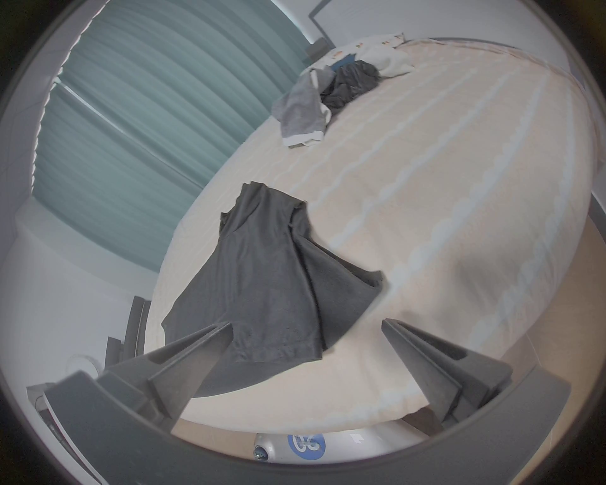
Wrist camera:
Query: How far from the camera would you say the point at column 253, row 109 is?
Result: ~115.8 centimetres
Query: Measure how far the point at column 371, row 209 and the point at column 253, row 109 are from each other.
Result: ~158.3 centimetres
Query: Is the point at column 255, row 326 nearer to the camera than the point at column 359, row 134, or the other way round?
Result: the point at column 255, row 326
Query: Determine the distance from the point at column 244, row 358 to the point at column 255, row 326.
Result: ~4.6 centimetres
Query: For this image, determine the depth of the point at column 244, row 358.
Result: ~17.2 centimetres
